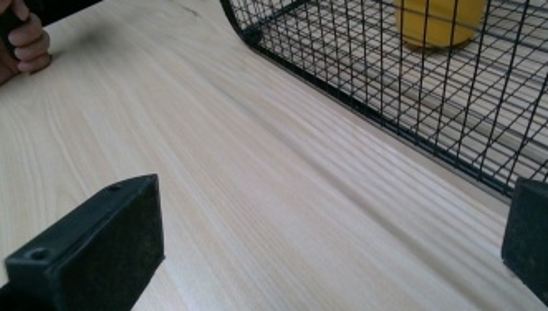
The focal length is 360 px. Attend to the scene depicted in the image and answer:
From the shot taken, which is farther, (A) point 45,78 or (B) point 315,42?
(A) point 45,78

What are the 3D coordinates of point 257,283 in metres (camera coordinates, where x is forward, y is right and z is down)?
(0.176, -0.008, 0.063)

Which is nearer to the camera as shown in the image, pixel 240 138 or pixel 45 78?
pixel 240 138

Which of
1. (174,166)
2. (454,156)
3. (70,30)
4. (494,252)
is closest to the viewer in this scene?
(494,252)

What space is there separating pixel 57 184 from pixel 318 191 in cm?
19.2

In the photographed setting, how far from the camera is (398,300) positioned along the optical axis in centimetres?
15.4

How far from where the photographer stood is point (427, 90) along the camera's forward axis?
0.24 meters

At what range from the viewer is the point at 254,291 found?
17.4cm

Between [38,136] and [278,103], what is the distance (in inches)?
8.32

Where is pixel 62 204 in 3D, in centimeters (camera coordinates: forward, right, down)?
(25.2, -14.3, 3.3)

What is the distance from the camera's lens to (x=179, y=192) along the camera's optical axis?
0.761 ft

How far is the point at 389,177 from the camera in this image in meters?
0.20

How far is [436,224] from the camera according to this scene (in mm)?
173

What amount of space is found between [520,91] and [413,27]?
0.279 feet

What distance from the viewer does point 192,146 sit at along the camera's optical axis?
25.9cm

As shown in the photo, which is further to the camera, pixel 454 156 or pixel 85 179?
pixel 85 179

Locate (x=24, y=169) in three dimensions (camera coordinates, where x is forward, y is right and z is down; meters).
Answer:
(0.291, -0.194, 0.011)

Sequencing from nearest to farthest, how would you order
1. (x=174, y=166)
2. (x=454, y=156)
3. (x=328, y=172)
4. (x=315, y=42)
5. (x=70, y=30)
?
(x=454, y=156) → (x=328, y=172) → (x=174, y=166) → (x=315, y=42) → (x=70, y=30)

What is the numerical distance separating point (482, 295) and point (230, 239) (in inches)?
4.88

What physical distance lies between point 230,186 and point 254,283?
0.221 feet

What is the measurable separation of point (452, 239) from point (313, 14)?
26.2cm

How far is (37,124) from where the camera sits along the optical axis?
1.096ft

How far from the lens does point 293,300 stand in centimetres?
16.6
